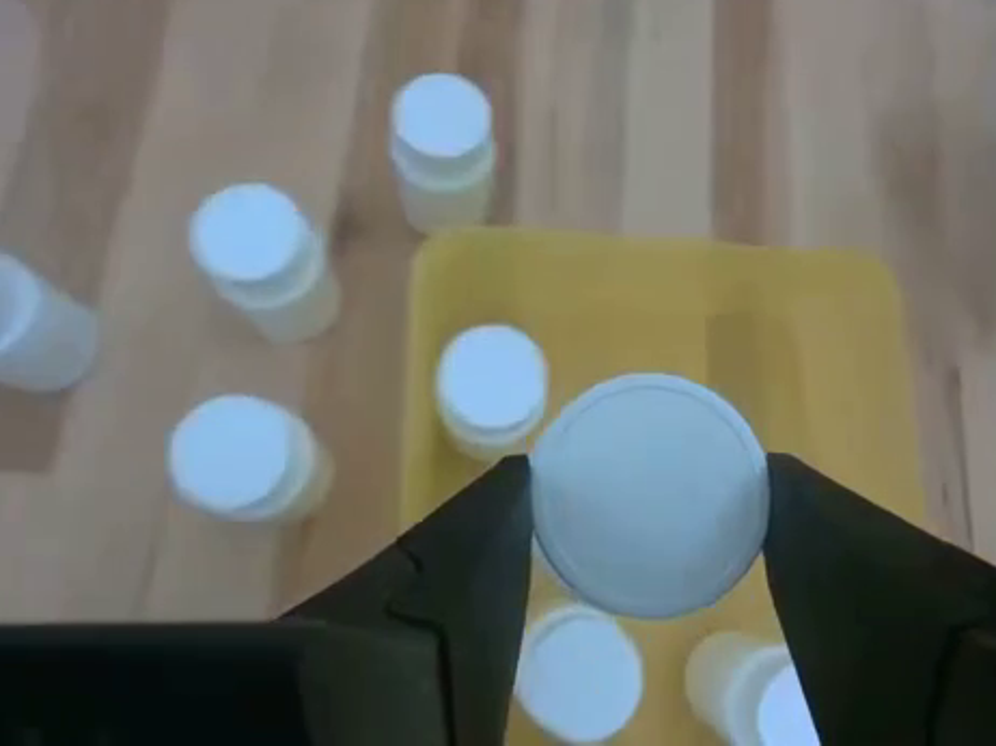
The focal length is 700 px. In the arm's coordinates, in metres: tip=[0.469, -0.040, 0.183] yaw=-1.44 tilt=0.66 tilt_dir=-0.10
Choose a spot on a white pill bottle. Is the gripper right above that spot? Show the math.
White pill bottle: at (647, 499)
Going straight down, the gripper lands at: (649, 481)
Error right in the picture ≈ -0.001 m
Error up in the picture ≈ -0.003 m
Picture right, in the arm's axes = (cos(yaw), sin(yaw)) = (cos(-1.44), sin(-1.44)) = (0.130, -0.991)
Picture up, in the arm's axes = (-sin(yaw), cos(yaw)) = (0.991, 0.130)
Move = error right * picture right + error up * picture up = -0.001 * (0.130, -0.991) + (-0.003) * (0.991, 0.130) = (-0.003, 0.001) m
New position = tip + move = (0.469, -0.040) + (-0.003, 0.001) = (0.466, -0.039) m
Length of the move = sqrt((-0.003)^2 + 0.001^2) = 0.003 m
Lined up (within 0.02 m)? 0.003 < 0.02, so yes
